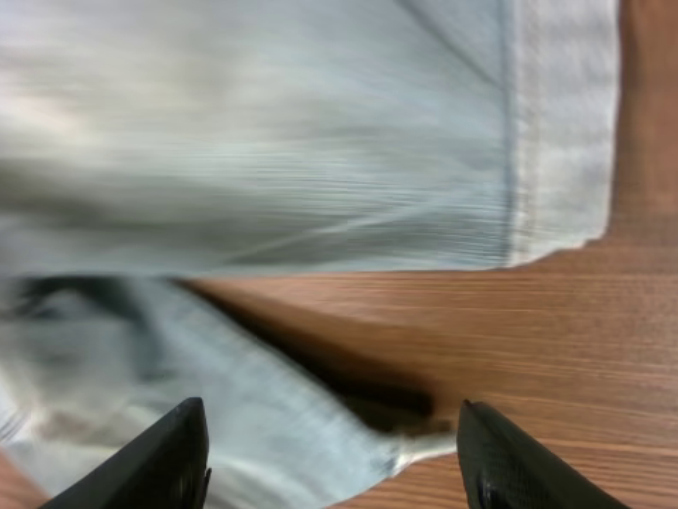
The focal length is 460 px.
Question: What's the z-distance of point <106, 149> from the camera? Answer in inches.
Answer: 10in.

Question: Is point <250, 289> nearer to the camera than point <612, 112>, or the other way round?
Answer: Point <612, 112>.

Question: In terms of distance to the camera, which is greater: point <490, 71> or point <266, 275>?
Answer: Point <266, 275>.

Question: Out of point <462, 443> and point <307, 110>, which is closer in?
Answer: Point <462, 443>.

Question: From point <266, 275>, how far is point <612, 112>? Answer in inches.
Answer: 7in.

